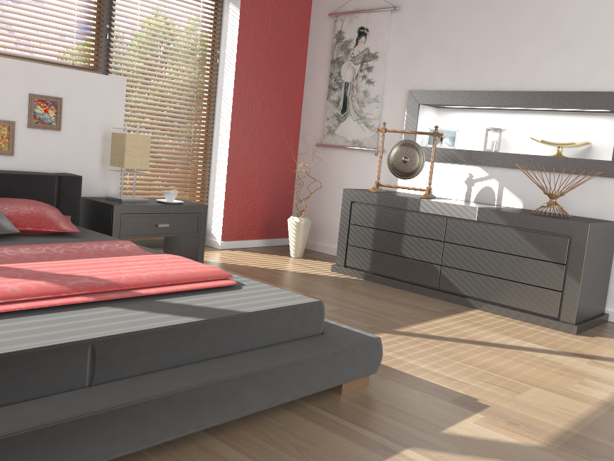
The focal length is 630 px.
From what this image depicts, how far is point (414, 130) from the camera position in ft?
15.4

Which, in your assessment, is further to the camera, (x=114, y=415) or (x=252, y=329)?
(x=252, y=329)

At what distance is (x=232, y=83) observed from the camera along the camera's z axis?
4.89 meters

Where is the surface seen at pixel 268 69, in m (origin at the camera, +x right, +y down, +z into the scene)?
(-0.32, -1.32, 5.12)

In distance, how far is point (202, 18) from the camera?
15.9ft

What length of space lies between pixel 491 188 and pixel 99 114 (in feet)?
8.71

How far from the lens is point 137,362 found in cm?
172

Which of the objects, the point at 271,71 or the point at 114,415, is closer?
the point at 114,415

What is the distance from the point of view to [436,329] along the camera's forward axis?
3.23 meters

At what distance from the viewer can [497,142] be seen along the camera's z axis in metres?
4.48

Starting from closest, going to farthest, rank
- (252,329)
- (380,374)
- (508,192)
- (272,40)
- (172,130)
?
1. (252,329)
2. (380,374)
3. (508,192)
4. (172,130)
5. (272,40)

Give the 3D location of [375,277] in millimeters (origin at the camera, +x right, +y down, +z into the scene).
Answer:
(465, 323, 4287)

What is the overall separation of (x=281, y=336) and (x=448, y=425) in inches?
24.3

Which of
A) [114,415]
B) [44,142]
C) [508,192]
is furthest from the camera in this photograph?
[508,192]

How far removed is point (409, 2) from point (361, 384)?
3360 millimetres

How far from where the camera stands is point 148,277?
2.18m

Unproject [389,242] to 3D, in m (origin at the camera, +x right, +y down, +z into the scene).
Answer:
(0.55, 0.08, 4.23)

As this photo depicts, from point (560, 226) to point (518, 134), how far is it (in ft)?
3.87

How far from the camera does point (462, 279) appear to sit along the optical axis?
387 centimetres

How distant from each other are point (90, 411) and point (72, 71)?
113 inches

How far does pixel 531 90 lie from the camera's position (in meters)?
4.11

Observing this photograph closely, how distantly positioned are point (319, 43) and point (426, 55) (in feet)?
3.58
